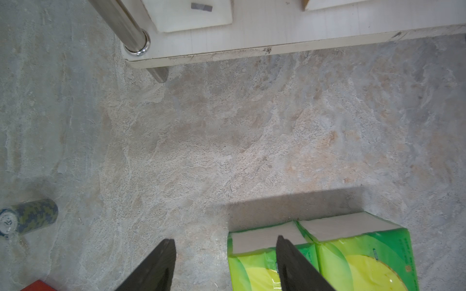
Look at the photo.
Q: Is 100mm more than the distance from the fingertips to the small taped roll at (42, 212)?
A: No
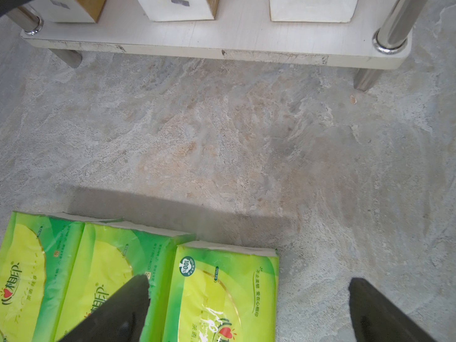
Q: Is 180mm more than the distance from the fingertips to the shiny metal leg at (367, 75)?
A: No
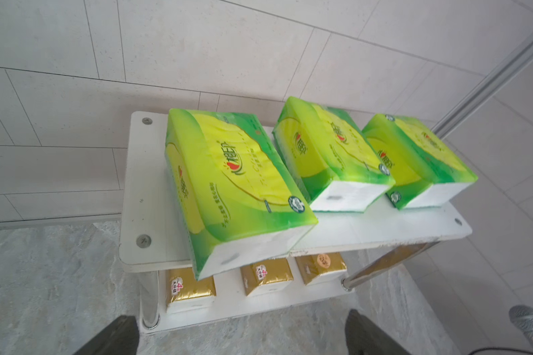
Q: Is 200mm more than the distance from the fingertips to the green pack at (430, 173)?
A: No
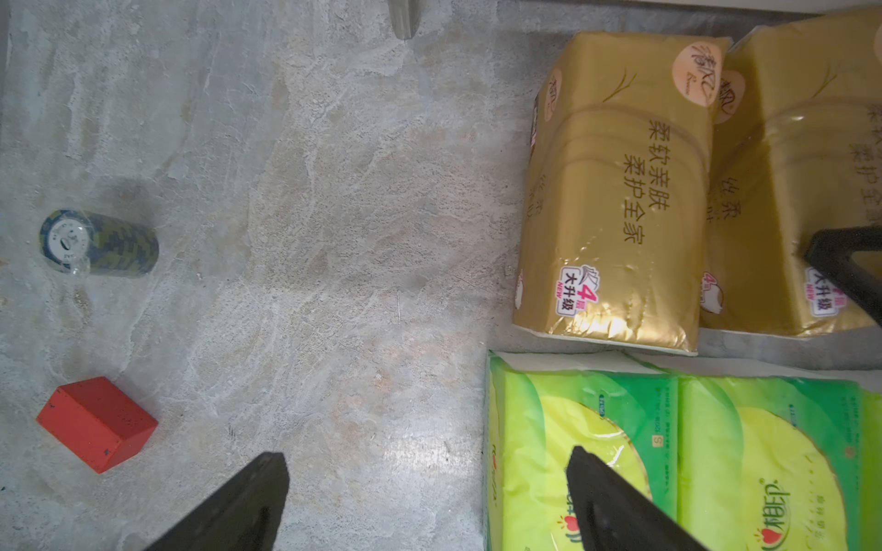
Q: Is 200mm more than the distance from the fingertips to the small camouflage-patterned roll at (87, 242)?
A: No
